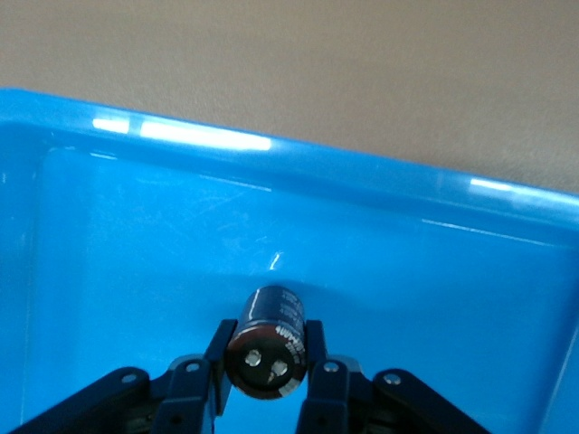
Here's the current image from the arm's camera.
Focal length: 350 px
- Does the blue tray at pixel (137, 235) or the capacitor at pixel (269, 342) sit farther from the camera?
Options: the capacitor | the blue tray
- the blue tray
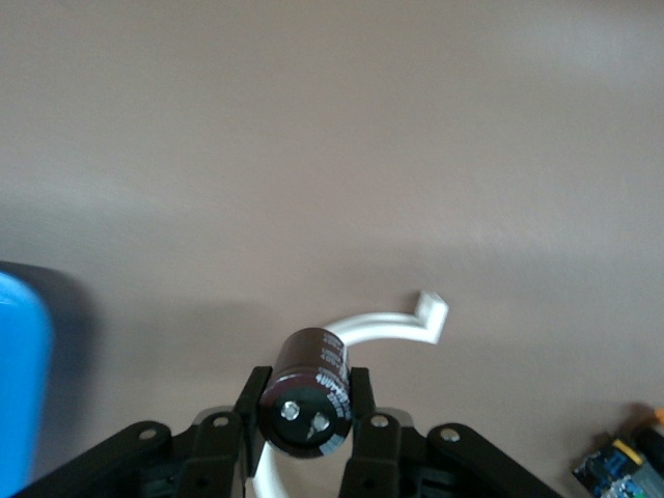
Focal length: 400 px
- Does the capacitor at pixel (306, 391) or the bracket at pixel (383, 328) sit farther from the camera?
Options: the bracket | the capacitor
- the bracket
